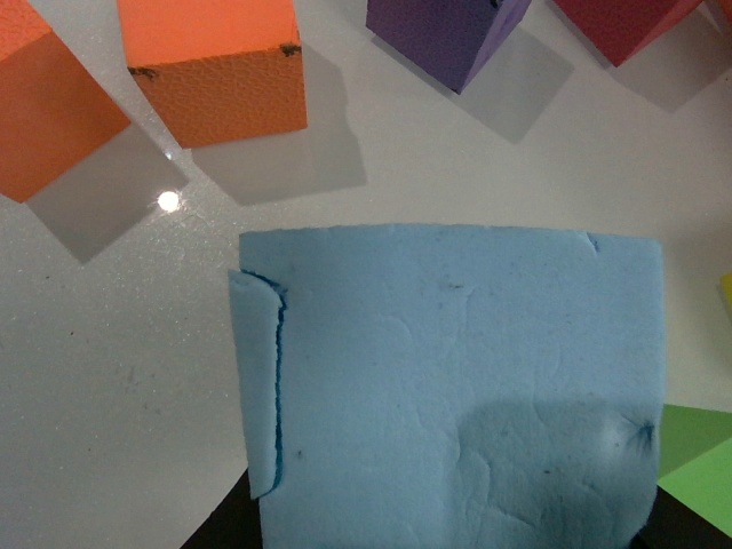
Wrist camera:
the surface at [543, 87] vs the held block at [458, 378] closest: The held block at [458, 378].
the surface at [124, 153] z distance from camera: 8 inches.
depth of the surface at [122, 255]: 8 inches.
